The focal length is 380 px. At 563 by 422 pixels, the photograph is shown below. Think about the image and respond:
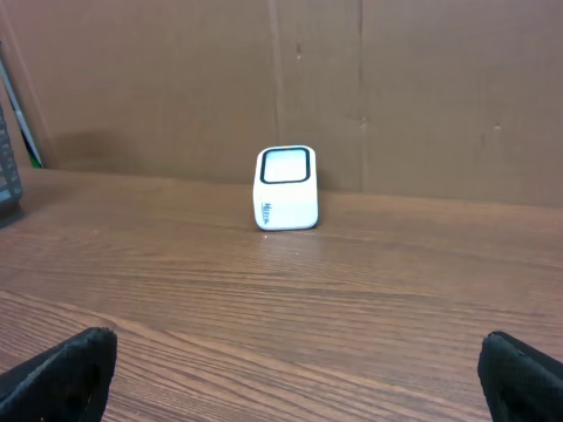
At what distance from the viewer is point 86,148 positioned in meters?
0.905

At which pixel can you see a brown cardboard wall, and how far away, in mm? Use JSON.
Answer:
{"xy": [455, 82], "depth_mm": 516}

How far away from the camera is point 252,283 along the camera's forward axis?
1.432 ft

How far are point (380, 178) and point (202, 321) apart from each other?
1.239ft

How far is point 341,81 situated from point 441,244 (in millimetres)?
288

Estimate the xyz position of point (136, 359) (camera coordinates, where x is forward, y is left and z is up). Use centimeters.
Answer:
(35.0, 13.1, -13.5)

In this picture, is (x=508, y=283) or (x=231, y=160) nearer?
(x=508, y=283)

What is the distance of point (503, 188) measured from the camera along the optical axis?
54.8cm

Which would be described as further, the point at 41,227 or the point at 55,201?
the point at 55,201

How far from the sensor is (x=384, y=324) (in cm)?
35.6

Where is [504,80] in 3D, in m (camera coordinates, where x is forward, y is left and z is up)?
(0.489, -0.298, 0.174)

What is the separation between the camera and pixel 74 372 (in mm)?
81

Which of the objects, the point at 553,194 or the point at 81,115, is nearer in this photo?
the point at 553,194

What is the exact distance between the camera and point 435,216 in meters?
0.540

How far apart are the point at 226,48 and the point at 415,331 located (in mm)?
531

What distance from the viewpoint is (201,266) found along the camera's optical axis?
1.570ft

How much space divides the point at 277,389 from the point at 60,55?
0.832m

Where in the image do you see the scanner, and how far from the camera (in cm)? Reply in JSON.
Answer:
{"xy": [287, 189], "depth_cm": 52.5}

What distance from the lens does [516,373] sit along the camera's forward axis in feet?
0.252
